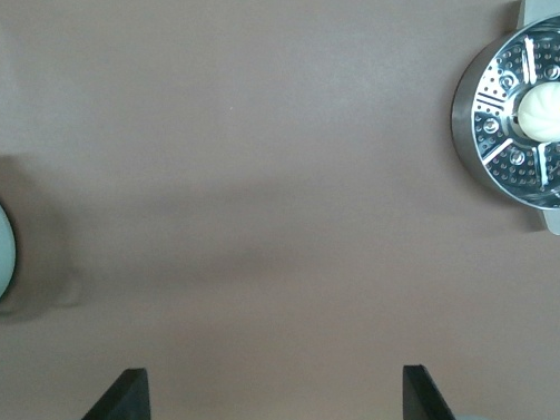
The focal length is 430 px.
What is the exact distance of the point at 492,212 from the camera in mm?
593

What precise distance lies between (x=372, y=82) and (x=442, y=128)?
0.114 m

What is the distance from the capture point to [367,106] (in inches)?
22.75

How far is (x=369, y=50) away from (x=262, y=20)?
146 mm

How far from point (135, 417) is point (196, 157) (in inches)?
19.51

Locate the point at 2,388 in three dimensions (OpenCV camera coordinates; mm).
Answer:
(-441, 285, 706)

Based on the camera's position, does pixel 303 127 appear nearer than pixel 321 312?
Yes

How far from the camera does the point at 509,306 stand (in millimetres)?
618

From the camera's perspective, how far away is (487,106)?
558 mm

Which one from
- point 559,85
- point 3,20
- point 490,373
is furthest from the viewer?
point 490,373

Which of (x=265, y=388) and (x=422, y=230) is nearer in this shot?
(x=422, y=230)

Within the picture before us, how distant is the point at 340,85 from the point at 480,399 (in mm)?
526

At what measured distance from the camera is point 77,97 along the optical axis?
0.607 m

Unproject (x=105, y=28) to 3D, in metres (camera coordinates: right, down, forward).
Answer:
(-0.231, -0.241, 0.586)

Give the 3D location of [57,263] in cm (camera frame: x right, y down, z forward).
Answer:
(-33.1, 8.0, 65.8)

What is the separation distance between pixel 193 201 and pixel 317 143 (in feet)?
0.639

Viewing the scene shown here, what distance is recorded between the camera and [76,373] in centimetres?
69.2

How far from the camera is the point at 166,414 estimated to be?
2.279 ft

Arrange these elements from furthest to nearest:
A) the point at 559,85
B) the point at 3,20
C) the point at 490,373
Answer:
the point at 490,373 → the point at 3,20 → the point at 559,85

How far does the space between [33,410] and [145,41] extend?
1.977ft

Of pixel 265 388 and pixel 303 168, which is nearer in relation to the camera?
pixel 303 168

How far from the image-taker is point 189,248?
0.637m

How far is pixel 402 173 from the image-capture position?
0.592 m
